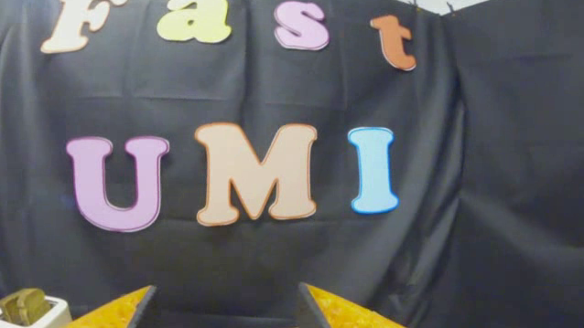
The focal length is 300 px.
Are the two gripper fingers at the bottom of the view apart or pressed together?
Apart
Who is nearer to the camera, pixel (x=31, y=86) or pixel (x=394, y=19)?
pixel (x=31, y=86)
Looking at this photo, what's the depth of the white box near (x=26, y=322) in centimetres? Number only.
26.7
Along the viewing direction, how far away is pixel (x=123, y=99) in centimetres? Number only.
70.7
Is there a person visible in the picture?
No, nobody is visible.
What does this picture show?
Colourful cut-out letters spelling "Fast UMI" are on a black cloth backdrop, with yellow gripper fingers and a white container at the bottom edge.
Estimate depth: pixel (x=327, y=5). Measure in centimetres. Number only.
98.3
